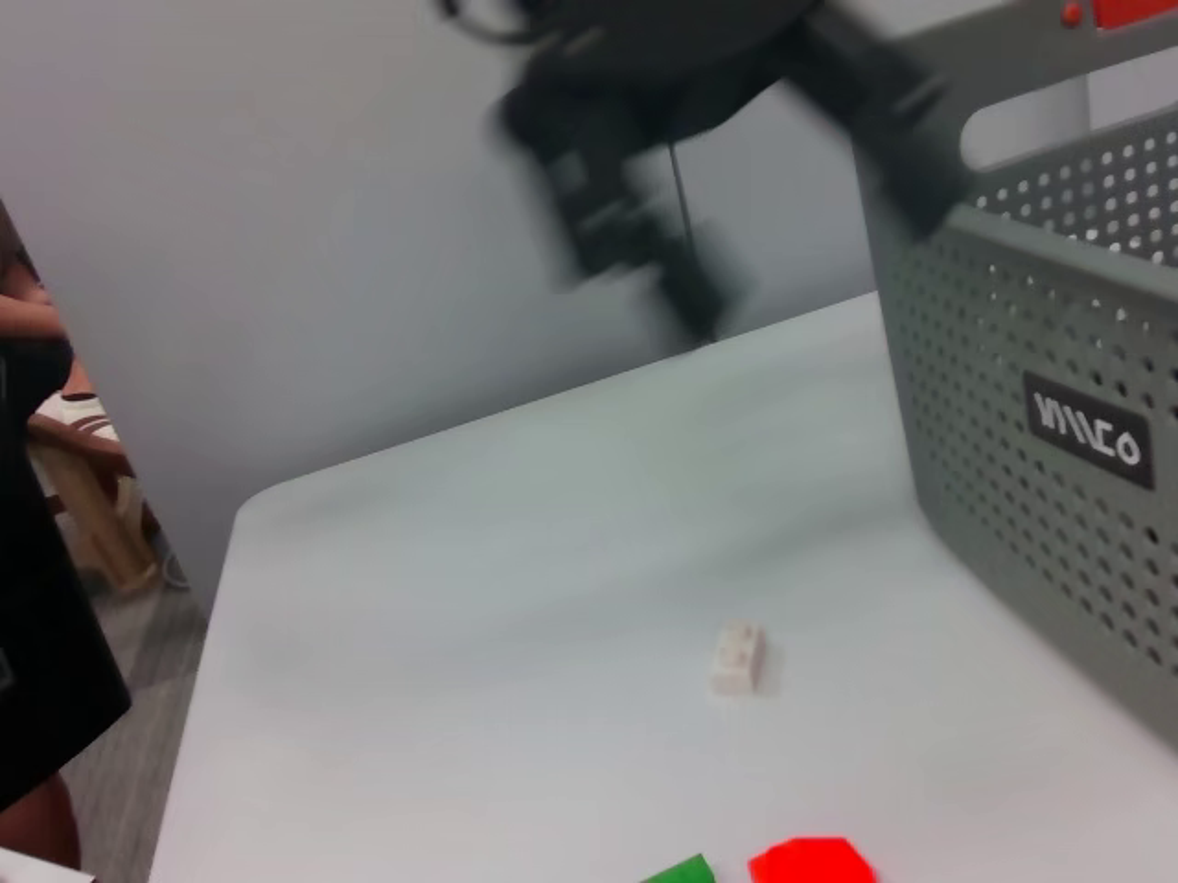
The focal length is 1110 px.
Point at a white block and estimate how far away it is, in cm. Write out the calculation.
Pixel: (737, 659)
Edges: (715, 655), (762, 663)
Apparent size = √((762 − 715)² + (663 − 655)²) = 48 px
True size ≈ 1.9 cm
Distance from the camera = focal length × true size ÷ apparent size = 1110 × 1.9 ÷ 48 = 43.9 cm
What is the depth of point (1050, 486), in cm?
34.9
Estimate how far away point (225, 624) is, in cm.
57.4
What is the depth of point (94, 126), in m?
0.667
